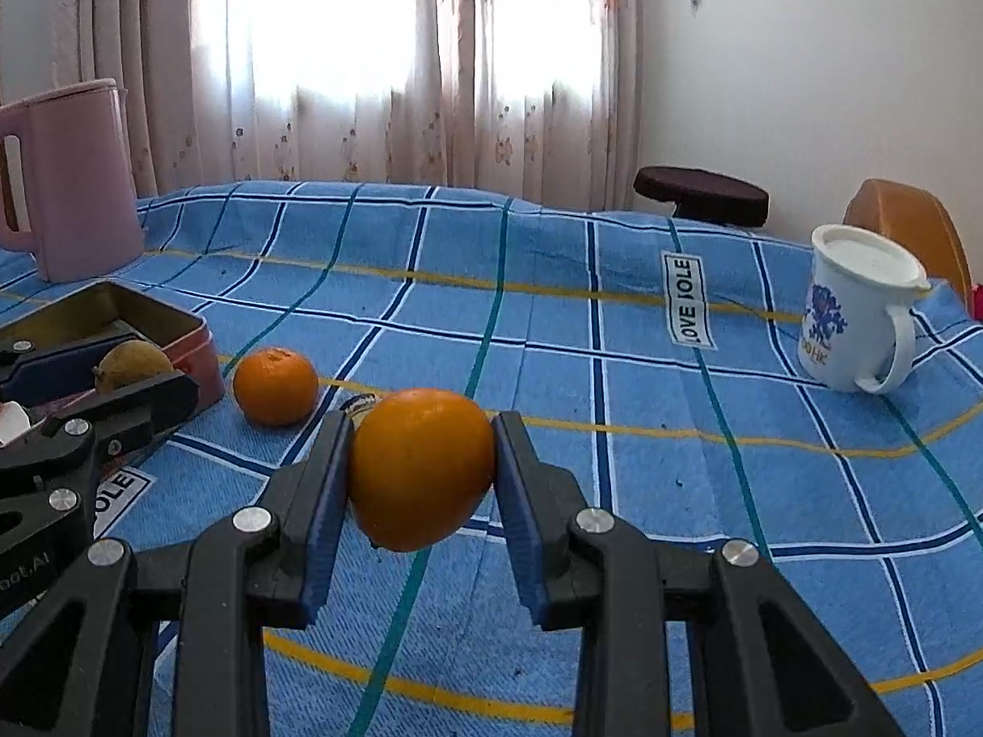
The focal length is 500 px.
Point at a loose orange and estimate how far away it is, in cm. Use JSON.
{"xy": [277, 385], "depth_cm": 25.0}
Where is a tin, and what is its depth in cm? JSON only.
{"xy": [162, 327], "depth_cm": 30.9}
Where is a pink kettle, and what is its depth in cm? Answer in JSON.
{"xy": [61, 182], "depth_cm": 42.2}
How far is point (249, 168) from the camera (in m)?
1.17
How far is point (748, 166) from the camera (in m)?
1.93
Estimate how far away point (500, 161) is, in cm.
174.1
